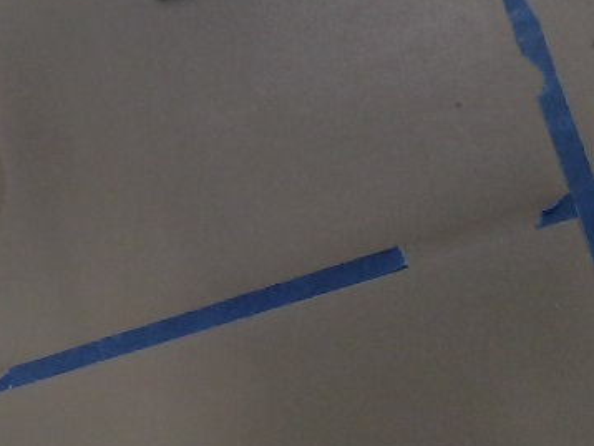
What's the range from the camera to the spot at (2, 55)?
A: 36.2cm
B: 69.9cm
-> A
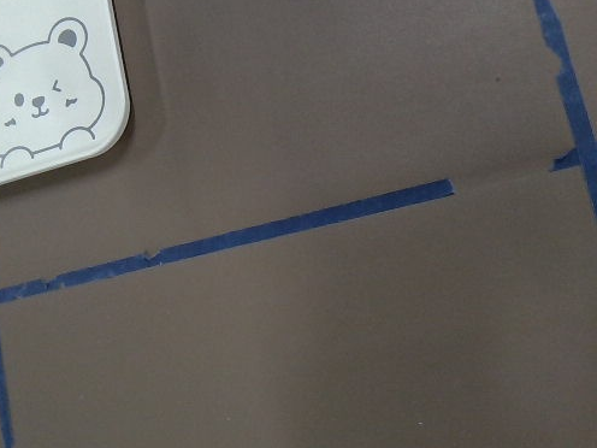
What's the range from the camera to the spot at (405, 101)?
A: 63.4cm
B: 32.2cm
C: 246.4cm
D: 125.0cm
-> B
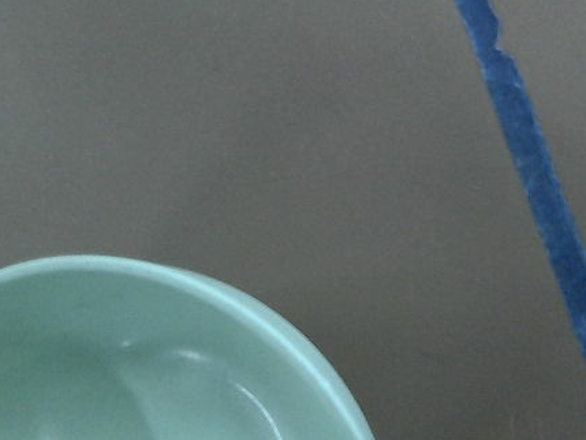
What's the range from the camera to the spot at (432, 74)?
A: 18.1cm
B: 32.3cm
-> A
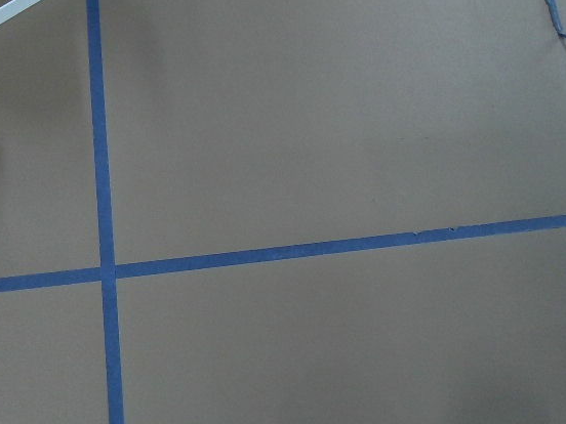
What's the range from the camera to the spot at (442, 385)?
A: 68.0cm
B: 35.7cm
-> B
